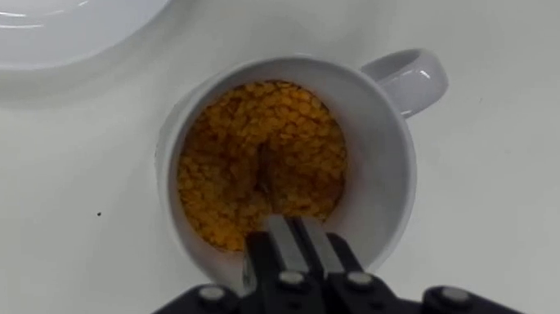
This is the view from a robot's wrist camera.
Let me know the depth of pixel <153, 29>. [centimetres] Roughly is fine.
27 cm from the camera.
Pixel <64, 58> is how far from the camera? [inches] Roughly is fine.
It's about 10 in away.
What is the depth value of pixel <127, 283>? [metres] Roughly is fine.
I'd say 0.28 m.
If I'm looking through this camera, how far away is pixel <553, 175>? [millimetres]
Its depth is about 330 mm.
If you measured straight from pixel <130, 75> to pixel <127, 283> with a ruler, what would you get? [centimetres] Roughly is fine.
My estimate is 11 cm.
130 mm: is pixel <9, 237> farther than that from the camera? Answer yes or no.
yes
